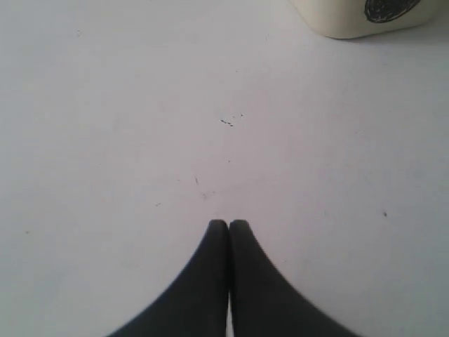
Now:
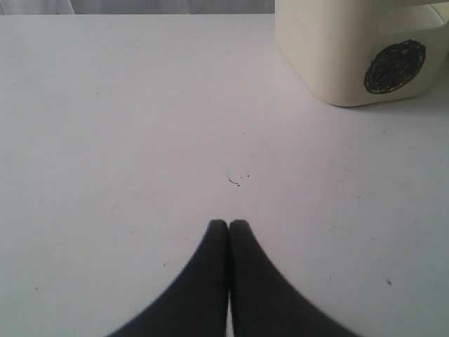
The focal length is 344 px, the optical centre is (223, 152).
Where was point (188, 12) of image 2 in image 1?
out of view
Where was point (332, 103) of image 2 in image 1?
[329, 36]
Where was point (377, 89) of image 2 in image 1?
[379, 17]
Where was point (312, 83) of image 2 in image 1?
[309, 15]
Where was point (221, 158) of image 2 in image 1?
[212, 98]
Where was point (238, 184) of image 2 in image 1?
[231, 125]
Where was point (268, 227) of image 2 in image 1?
[262, 166]
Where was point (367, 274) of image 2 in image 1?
[363, 207]
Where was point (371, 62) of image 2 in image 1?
out of view
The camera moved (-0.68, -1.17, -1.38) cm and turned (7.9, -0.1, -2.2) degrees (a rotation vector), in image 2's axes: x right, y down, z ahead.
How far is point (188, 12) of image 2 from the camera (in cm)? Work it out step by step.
In image 1: out of view, so can't triangulate
Estimated depth ≈ 74.4 cm
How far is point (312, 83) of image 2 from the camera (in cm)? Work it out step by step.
In image 1: (309, 15)
Lens distortion: small
With the camera's turn undone = (309, 15) rotated by (-7.9, 0.1, 2.2) degrees = (310, 71)
Shift in y = 71 − 83 = -12 px
Pixels from centre = 71 − 152 = -81 px
Depth = (focal length × move down − pixels from centre × move ahead) ÷ shift = (344 × (-1.17) − (-81) × (-1.38)) ÷ (-12) = (-402.48 − 111.78) ÷ (-12) = -514.26 ÷ (-12) = 42.9 cm
